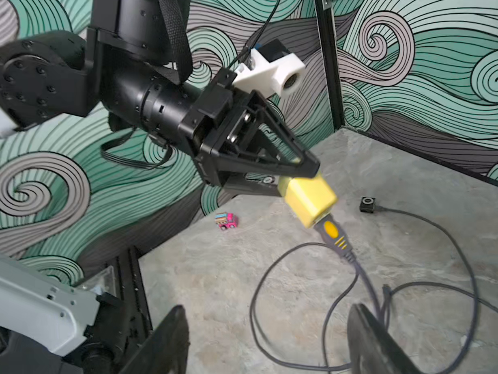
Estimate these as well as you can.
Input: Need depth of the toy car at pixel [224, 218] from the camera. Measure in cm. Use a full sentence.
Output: The toy car at pixel [224, 218] sits 68.8 centimetres from the camera.
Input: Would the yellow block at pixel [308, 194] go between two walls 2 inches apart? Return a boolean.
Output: true
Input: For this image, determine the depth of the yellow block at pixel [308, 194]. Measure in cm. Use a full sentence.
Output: The yellow block at pixel [308, 194] lies at roughly 21.1 centimetres from the camera.
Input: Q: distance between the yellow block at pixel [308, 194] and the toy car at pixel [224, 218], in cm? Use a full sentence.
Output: The segment joining the yellow block at pixel [308, 194] and the toy car at pixel [224, 218] has a length of 50.6 centimetres.
